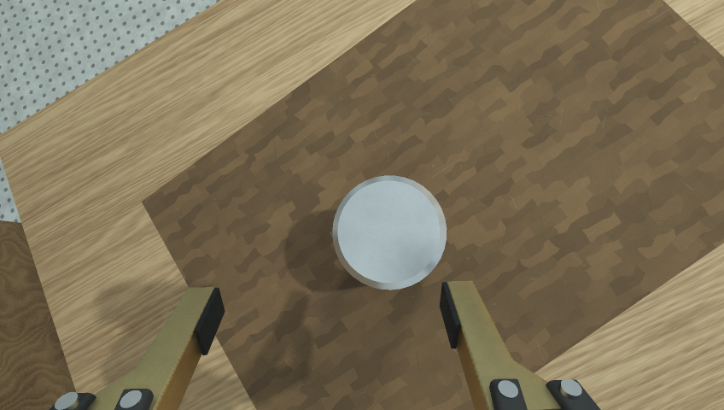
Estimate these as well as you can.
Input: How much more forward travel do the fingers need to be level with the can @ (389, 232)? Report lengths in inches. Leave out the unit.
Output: 3.1
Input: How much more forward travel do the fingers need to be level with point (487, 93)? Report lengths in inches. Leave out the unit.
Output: 9.7
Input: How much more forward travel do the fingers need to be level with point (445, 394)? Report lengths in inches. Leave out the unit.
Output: 3.7
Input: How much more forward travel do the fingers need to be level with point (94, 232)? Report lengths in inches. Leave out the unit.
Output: 8.8
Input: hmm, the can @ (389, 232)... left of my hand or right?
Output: right
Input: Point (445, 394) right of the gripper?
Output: Yes
